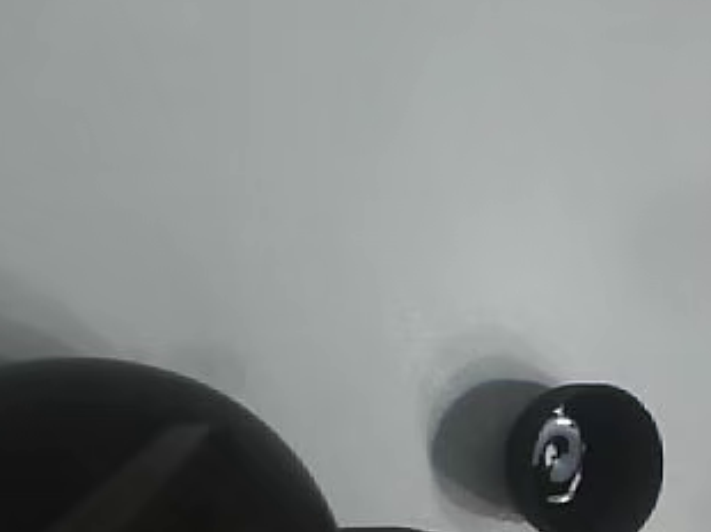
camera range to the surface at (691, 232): 410 mm
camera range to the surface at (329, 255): 353 mm
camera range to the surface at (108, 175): 328 mm
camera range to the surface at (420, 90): 368 mm
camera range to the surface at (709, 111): 417 mm
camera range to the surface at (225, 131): 342 mm
